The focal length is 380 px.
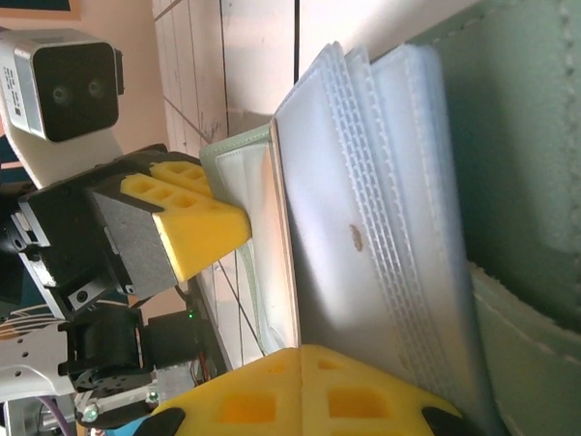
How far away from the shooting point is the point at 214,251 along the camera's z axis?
166mm

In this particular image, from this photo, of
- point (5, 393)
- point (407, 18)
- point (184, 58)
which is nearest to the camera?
point (407, 18)

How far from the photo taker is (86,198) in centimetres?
17.0

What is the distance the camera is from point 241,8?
166mm

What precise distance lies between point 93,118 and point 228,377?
157mm

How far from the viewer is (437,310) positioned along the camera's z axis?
0.195 ft

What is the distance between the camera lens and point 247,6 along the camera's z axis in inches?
6.20

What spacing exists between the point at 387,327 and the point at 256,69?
0.405 ft

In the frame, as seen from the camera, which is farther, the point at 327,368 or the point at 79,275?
the point at 79,275

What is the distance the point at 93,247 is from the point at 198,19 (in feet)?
0.54

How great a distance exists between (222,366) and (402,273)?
0.36m

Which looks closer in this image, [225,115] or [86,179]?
[86,179]

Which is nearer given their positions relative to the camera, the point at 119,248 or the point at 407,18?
the point at 407,18

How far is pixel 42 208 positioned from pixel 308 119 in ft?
0.47

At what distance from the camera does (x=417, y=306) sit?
0.209ft

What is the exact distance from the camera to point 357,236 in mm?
75

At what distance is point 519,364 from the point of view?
1.98 inches

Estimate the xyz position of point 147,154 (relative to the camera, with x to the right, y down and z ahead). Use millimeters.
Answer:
(-78, -35, 209)

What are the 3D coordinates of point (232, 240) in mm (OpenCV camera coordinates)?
(-25, 10, 168)

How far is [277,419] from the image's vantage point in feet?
0.20

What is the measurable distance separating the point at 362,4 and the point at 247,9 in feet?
0.29

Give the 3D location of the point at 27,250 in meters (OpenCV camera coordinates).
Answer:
(-0.127, 0.016, 0.184)

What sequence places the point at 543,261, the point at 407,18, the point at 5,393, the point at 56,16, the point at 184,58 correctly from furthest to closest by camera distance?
the point at 56,16 → the point at 5,393 → the point at 184,58 → the point at 407,18 → the point at 543,261
